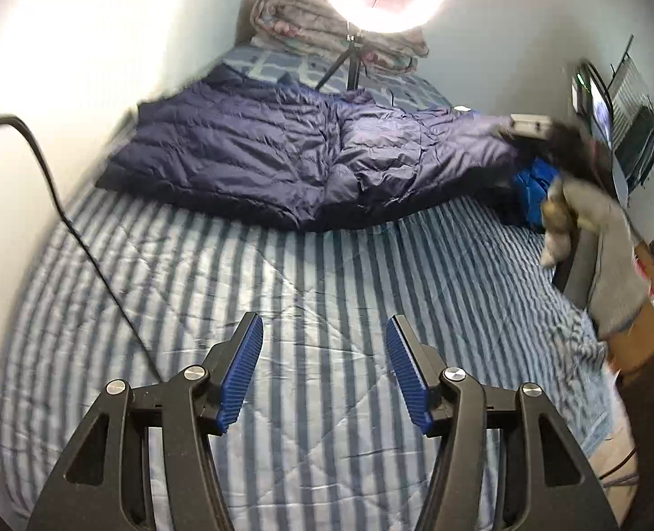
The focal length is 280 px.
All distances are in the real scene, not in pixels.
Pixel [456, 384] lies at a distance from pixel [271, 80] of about 797 mm.
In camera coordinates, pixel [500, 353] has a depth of 281 mm.
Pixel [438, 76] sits 1324 mm from the camera.
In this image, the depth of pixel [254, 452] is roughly 173 mm.
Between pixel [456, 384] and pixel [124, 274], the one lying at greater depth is pixel [124, 274].
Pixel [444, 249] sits 359 mm from the camera.
